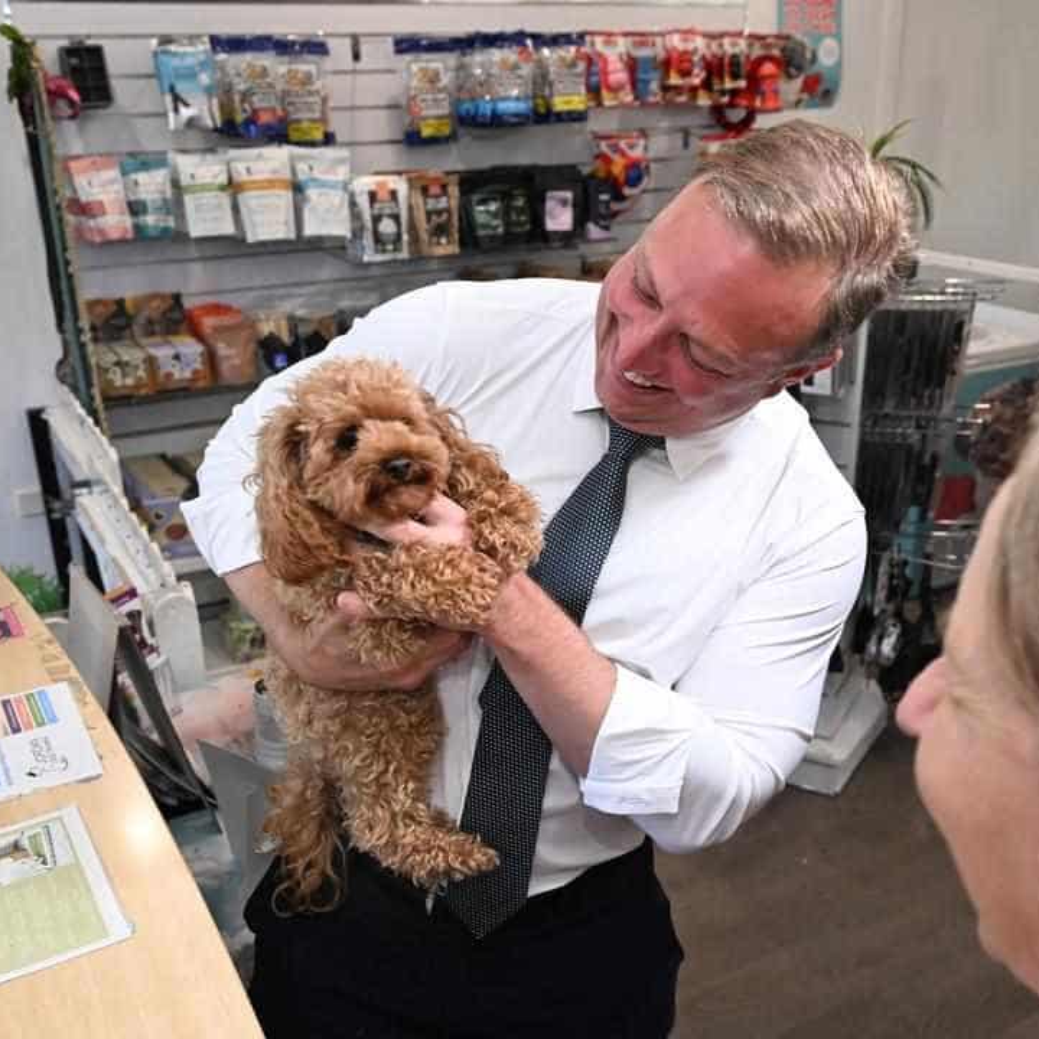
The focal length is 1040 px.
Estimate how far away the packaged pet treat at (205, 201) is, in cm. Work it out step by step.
Opposite edges: (198, 152), (211, 238)
Actual span: about 24.0 cm
Span in the image = sqrt((211 - 198)^2 + (238 - 152)^2) = 87 px
Distance = focal length * actual span / span in the image = 1040 * 24.0 / 87 = 286.9 cm
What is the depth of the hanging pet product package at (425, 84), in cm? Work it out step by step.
Opposite edges: (424, 36), (425, 144)
Actual span: about 32.7 cm
Span in the image = sqrt((425 - 424)^2 + (144 - 36)^2) = 108 px
Distance = focal length * actual span / span in the image = 1040 * 32.7 / 108 = 314.9 cm
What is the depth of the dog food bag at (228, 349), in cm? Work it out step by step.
Opposite edges: (212, 301), (249, 384)
Actual span: about 26.5 cm
Span in the image = sqrt((249 - 212)^2 + (384 - 301)^2) = 91 px
Distance = focal length * actual span / span in the image = 1040 * 26.5 / 91 = 302.9 cm
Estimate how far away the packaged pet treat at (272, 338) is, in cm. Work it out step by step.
Opposite edges: (270, 310), (279, 372)
Actual span: about 18.5 cm
Span in the image = sqrt((279 - 270)^2 + (372 - 310)^2) = 63 px
Distance = focal length * actual span / span in the image = 1040 * 18.5 / 63 = 305.4 cm
